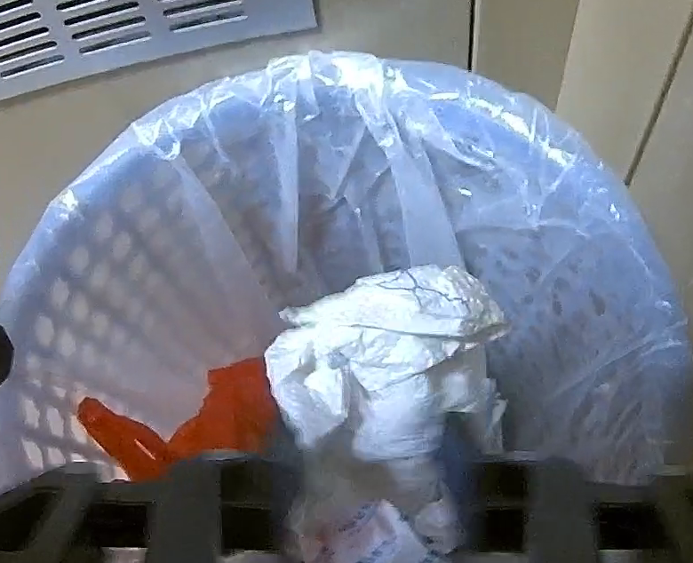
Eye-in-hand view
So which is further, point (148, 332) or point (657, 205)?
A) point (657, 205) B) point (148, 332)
B)
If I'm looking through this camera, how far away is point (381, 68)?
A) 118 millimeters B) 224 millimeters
B)
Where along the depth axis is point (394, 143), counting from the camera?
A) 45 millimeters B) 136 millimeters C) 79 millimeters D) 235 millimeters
D)
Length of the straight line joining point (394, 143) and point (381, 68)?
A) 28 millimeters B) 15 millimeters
A)
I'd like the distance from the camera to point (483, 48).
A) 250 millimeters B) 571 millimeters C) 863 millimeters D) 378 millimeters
A)
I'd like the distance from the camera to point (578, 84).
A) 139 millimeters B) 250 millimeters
B)
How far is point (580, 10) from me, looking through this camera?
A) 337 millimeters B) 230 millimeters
B)
